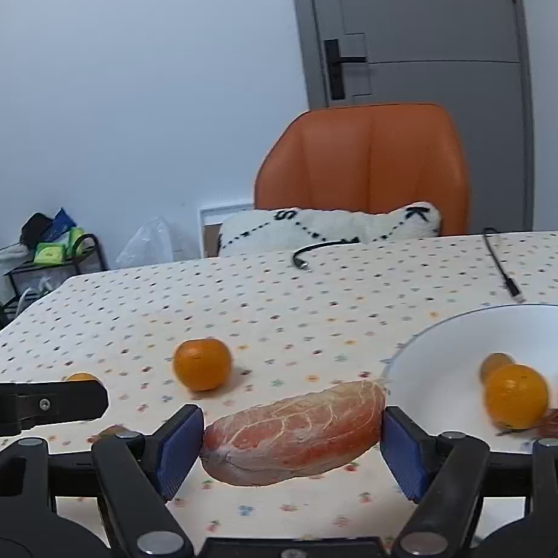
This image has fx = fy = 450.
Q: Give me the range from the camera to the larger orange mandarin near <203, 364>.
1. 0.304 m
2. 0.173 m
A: 1
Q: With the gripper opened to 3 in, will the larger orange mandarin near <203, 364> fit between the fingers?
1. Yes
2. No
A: 1
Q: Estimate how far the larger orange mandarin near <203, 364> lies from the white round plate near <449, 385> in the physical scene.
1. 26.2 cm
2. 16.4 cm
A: 2
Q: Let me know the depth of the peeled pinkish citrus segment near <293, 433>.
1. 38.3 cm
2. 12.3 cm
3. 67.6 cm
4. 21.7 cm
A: 2
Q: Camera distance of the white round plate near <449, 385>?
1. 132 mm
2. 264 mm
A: 2
